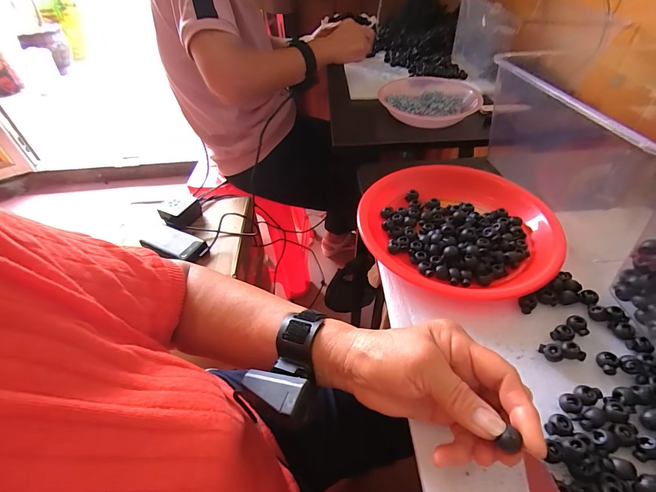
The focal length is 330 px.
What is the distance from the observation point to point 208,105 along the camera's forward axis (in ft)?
2.633

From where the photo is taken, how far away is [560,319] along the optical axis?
0.324 m

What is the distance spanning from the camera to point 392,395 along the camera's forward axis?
245 mm

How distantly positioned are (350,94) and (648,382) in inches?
27.90

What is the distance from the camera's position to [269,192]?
1026 millimetres

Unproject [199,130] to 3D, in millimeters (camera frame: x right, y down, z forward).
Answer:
(-329, -296, 849)

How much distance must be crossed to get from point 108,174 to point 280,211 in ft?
4.408

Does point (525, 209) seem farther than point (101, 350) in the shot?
Yes

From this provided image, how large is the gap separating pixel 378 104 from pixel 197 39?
0.375m

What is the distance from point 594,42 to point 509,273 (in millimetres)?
573

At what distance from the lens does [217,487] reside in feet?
0.661

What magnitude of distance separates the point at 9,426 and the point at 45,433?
0.014 meters

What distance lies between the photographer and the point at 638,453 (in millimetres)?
244

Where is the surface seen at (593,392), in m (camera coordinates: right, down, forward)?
(0.218, 0.120, 0.273)

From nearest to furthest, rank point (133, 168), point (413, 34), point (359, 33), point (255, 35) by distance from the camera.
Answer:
point (359, 33)
point (255, 35)
point (413, 34)
point (133, 168)

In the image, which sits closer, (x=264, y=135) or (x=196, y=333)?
(x=196, y=333)

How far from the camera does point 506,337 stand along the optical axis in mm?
319

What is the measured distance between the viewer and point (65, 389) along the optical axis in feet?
0.549

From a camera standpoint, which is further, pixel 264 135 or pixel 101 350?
pixel 264 135

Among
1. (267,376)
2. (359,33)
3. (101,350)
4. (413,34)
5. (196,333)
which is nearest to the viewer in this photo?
(101,350)

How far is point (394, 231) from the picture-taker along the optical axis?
1.347 feet

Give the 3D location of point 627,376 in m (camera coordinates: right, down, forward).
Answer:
(0.257, 0.112, 0.286)

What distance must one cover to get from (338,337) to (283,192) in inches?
31.45
